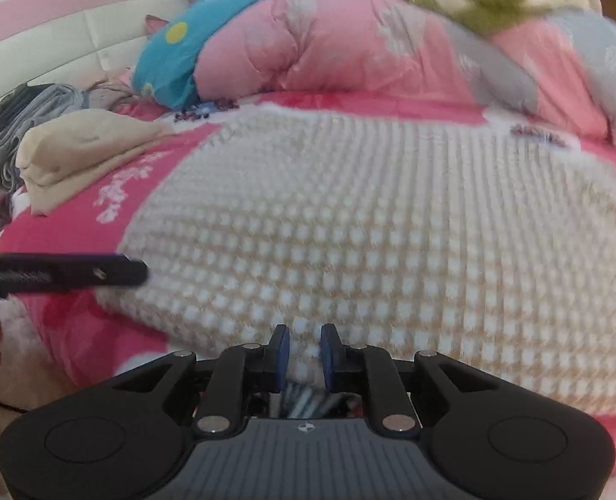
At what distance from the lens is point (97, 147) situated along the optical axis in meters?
0.362

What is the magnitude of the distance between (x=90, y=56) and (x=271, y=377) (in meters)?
1.220

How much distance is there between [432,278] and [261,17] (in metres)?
0.577

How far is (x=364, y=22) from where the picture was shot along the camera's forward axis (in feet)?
1.436

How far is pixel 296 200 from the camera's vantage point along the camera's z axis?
0.708ft

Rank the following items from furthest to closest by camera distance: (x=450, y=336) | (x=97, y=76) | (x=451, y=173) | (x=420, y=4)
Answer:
(x=97, y=76) → (x=420, y=4) → (x=451, y=173) → (x=450, y=336)

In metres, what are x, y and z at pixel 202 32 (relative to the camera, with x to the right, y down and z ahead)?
(-0.210, -0.437, 0.506)

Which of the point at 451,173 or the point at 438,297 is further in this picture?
the point at 451,173

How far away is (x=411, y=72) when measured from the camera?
466mm

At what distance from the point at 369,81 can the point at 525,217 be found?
0.421 m

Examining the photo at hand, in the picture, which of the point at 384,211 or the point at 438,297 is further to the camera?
the point at 384,211

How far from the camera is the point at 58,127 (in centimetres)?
35.5

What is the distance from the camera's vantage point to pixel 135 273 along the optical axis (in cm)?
19.6

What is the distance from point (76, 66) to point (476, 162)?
1.161 meters

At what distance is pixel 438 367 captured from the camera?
78 mm

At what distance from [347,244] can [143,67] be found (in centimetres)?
67.4

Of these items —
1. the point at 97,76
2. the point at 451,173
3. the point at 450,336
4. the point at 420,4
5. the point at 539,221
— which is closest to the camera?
the point at 450,336

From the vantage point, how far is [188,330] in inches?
6.91

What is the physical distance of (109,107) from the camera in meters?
0.659

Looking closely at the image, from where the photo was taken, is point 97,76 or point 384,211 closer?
point 384,211

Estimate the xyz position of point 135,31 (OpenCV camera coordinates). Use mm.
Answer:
(-667, -855, 885)

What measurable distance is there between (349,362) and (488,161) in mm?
220

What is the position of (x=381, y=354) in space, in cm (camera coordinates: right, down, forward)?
(2.2, 3.1, 8.9)
